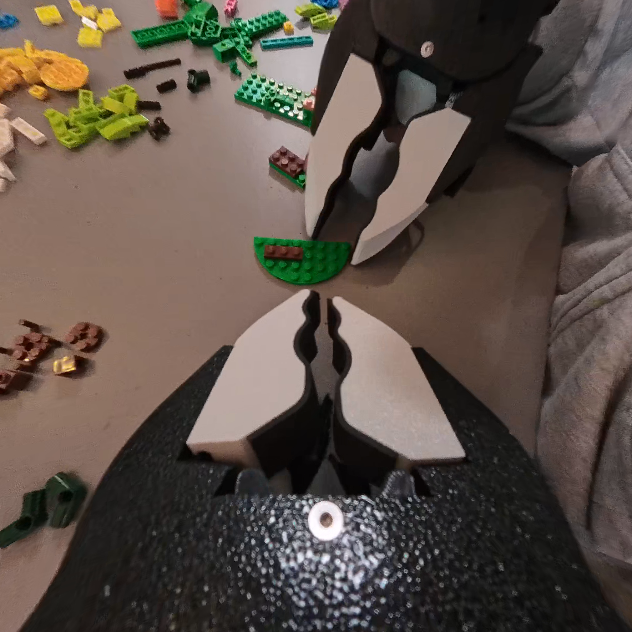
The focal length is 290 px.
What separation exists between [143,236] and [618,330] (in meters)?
0.261

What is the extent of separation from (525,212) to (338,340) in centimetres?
21.4

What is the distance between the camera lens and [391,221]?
16.3 cm

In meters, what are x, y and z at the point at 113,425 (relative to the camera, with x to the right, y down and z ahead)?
(-0.103, 0.056, 0.148)

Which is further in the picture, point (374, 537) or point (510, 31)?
point (510, 31)

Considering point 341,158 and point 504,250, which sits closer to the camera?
point 341,158

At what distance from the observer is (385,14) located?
134 mm

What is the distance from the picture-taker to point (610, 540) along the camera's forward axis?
0.123m

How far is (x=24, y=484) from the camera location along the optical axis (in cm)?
13.7

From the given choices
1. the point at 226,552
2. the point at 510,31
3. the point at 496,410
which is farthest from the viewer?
the point at 496,410

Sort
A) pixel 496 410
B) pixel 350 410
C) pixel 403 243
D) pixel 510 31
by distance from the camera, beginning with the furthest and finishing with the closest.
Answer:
1. pixel 403 243
2. pixel 496 410
3. pixel 510 31
4. pixel 350 410

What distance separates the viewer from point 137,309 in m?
0.171

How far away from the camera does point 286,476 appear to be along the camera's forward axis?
0.476 feet

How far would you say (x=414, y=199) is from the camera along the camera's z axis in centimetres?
15.5

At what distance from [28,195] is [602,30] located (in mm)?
385

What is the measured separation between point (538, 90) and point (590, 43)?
32 millimetres

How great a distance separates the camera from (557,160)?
244 millimetres

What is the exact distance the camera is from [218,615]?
0.128 feet

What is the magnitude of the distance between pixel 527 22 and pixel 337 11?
0.854 ft

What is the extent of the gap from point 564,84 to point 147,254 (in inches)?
12.39

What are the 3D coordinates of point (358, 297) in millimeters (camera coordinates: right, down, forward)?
(28, -11, 184)

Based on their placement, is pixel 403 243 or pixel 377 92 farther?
pixel 403 243

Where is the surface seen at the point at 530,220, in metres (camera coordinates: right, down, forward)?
(0.164, -0.072, 0.216)
